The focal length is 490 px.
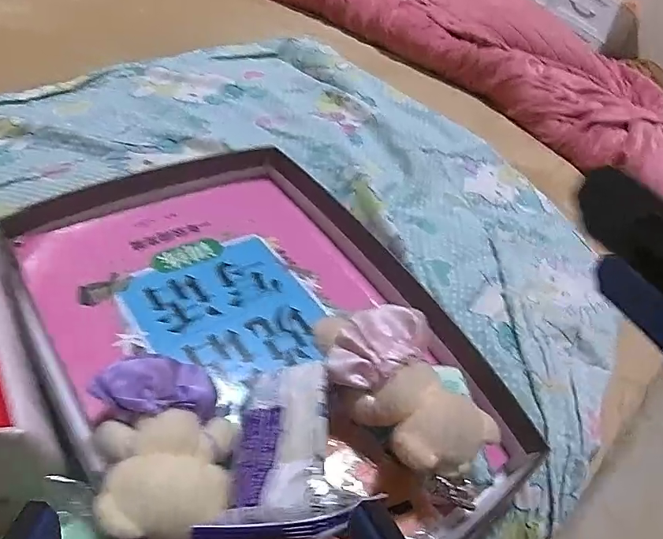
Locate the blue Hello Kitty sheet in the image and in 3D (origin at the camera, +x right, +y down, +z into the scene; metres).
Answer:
(134,98), at (-0.197, -0.194, 0.471)

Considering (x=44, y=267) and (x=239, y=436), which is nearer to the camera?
(x=239, y=436)

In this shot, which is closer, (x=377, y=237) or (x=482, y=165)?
(x=377, y=237)

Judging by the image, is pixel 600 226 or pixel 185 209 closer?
pixel 600 226

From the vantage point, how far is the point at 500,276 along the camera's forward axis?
398 mm

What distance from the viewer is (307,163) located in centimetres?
44.1

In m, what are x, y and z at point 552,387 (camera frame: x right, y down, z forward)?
(0.170, 0.077, 0.332)

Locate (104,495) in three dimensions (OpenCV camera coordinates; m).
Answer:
(-0.087, 0.087, 0.158)

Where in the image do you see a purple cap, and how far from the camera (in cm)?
[154, 387], 19.9 cm

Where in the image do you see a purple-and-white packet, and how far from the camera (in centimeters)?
(280,437), 18.5 centimeters

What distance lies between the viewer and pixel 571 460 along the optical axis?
0.299 meters

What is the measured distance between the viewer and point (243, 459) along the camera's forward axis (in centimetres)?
18.0

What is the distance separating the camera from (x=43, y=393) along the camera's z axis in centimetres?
19.8

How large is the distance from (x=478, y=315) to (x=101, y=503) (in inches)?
11.41

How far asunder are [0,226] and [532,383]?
1.253ft

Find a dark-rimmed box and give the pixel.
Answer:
[524, 441]

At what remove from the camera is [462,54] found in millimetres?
695

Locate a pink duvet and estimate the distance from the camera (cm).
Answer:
(449,11), 78.1 cm

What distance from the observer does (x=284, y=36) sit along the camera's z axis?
2.320 ft

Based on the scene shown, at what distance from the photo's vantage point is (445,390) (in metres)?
0.219

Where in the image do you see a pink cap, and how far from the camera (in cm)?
(379, 346), 22.9 cm

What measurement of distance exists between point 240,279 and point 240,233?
46 millimetres

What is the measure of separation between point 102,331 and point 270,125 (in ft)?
0.970
